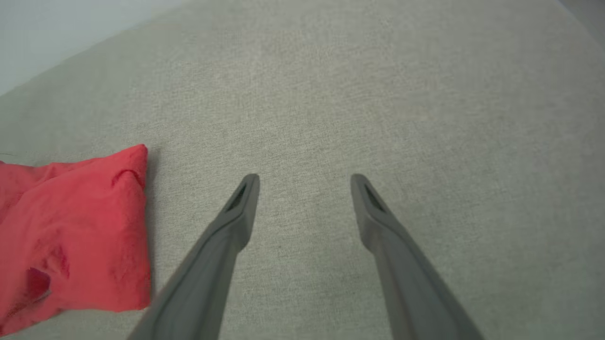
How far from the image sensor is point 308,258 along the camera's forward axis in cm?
17.6

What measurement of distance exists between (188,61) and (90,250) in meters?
0.224

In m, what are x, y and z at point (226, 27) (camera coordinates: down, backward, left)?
(-0.180, -0.293, 0.097)

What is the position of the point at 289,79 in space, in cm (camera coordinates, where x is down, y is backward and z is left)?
(-8.7, -23.0, 1.3)

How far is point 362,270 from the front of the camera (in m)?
0.166

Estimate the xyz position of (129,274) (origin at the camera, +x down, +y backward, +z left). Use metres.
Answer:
(0.089, -0.185, 0.142)

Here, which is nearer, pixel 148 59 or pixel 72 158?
pixel 72 158

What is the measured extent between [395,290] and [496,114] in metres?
0.187

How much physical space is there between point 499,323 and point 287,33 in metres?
0.309

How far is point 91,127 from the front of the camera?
11.07 inches

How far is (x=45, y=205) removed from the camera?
21.9 cm

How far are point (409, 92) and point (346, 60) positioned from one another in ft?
0.221

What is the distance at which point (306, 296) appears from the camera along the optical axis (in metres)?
0.170

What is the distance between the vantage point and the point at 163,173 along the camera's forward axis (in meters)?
0.225

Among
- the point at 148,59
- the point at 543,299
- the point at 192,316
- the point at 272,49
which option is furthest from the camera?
the point at 148,59

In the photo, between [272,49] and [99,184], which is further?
[272,49]

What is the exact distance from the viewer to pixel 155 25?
0.356 meters

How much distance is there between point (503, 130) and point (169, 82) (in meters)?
0.335

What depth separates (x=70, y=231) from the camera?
195 millimetres

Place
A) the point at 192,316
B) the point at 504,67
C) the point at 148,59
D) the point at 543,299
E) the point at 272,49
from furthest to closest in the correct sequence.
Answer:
the point at 148,59, the point at 272,49, the point at 504,67, the point at 543,299, the point at 192,316

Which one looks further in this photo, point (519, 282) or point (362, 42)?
point (362, 42)

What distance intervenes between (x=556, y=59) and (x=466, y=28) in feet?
0.253

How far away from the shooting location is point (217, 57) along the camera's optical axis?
269 millimetres
